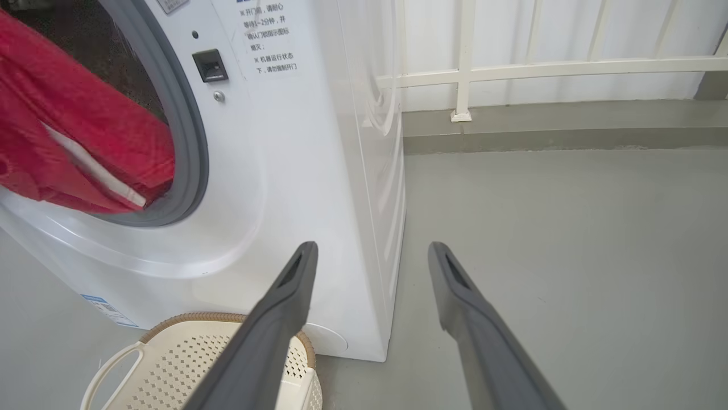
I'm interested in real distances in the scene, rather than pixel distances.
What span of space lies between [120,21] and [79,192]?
0.541ft

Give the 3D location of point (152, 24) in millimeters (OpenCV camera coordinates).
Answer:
(-160, -155, 199)

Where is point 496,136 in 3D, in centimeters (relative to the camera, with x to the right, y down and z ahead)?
(47.3, -33.1, 98.1)

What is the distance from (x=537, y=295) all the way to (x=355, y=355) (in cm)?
38.3

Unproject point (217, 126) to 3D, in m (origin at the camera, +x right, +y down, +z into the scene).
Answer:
(-0.131, -0.092, 0.246)

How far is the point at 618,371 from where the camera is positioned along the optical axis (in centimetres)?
42.9

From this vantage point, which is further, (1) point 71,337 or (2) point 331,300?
(1) point 71,337

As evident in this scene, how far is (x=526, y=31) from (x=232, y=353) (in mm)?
1279

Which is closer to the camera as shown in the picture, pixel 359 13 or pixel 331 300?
pixel 359 13

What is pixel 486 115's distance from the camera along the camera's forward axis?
1107 millimetres

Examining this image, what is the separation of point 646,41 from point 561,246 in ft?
2.824

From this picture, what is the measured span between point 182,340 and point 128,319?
21.2 cm

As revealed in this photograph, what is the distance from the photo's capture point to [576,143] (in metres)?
0.932

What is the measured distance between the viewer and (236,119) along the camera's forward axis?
0.237m

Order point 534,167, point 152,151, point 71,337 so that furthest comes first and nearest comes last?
point 534,167 → point 71,337 → point 152,151

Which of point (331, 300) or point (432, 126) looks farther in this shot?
point (432, 126)

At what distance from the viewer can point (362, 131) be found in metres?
0.273

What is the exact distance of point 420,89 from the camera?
3.812ft

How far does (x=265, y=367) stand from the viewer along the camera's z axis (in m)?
0.062

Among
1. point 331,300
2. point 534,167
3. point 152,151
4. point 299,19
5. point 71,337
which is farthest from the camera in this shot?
point 534,167

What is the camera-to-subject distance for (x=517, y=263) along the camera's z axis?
2.041 ft

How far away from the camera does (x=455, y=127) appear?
3.468 ft

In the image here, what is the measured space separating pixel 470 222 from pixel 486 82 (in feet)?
2.367
